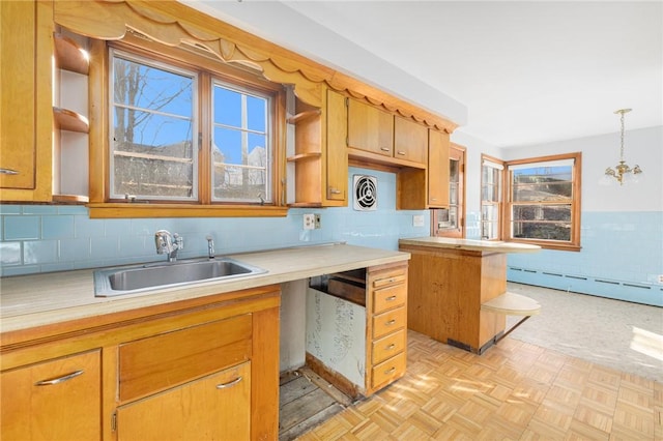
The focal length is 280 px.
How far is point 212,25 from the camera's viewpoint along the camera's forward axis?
147cm

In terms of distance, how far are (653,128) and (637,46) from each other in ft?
9.04

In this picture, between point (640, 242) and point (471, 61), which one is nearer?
point (471, 61)

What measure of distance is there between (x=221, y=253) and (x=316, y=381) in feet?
3.85

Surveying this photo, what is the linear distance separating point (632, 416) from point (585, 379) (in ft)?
1.27

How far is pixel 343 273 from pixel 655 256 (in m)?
4.60

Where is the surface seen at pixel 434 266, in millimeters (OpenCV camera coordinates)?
(1005, 450, 2764)

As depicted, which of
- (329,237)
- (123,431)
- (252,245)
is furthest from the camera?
(329,237)

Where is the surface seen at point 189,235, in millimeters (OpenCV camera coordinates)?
(-862, 91, 1716)

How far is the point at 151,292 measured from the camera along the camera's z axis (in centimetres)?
104

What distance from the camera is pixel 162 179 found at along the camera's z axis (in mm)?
1703

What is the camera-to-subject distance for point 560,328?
3064 millimetres

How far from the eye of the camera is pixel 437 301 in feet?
9.04

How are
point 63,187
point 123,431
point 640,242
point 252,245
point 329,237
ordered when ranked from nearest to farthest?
point 123,431 → point 63,187 → point 252,245 → point 329,237 → point 640,242

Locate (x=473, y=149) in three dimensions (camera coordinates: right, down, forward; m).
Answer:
(2.21, -1.10, 4.41)

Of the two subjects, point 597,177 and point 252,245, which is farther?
point 597,177

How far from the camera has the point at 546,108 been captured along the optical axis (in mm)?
3281

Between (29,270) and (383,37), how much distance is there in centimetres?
243

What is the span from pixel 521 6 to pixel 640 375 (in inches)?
110

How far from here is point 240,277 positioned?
4.14ft

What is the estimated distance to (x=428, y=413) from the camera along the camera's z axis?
69.3 inches

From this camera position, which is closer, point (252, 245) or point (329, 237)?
point (252, 245)

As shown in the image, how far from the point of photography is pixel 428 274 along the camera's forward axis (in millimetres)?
2816
